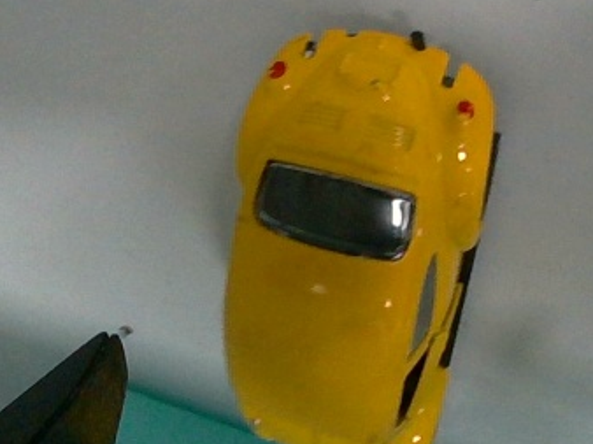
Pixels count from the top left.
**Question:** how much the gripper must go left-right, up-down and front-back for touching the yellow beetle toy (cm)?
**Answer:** left: 0.5cm, then up: 0.9cm, then forward: 1.0cm

